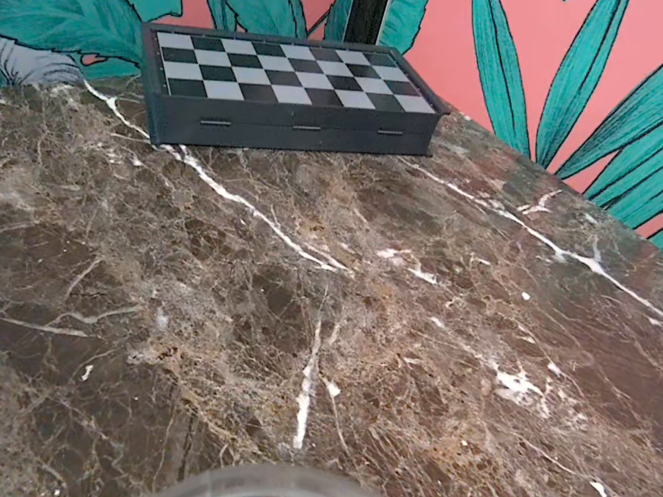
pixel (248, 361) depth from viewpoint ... 26.2cm
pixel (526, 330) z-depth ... 34.6cm
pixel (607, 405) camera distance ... 31.4cm
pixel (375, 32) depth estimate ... 69.3cm
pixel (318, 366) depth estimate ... 27.3cm
